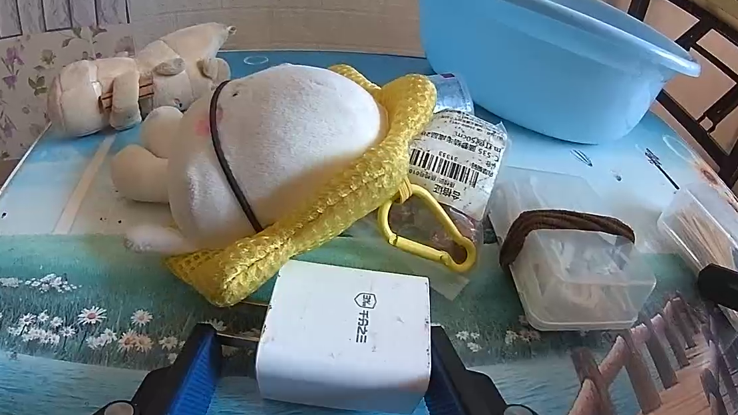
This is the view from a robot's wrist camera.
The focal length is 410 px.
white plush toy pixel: (267, 142)
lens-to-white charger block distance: 10.3 cm
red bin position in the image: Not visible
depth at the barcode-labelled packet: 15.8 cm
